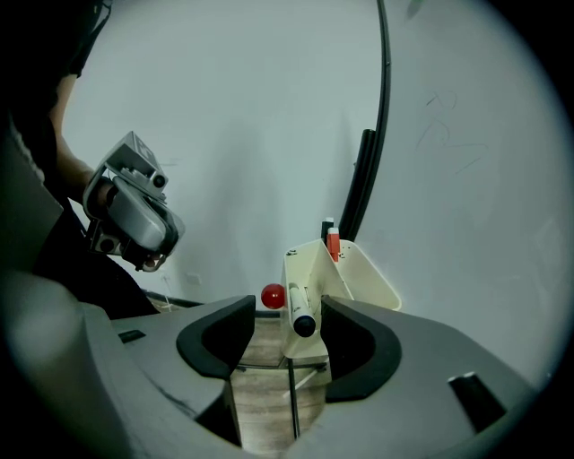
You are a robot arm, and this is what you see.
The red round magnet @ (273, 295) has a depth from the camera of 140 mm.
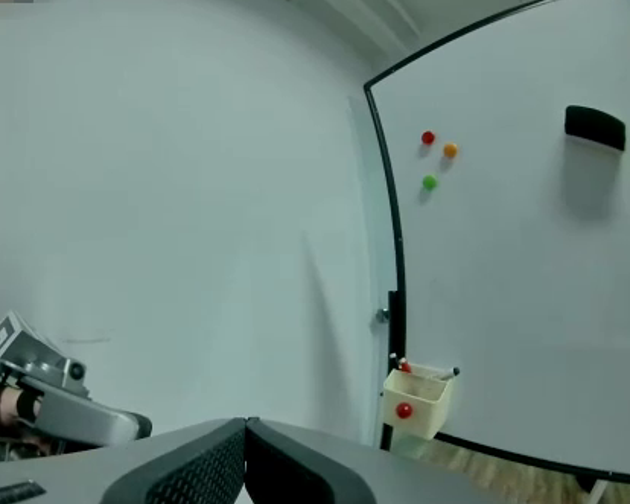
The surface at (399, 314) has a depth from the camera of 518 mm.
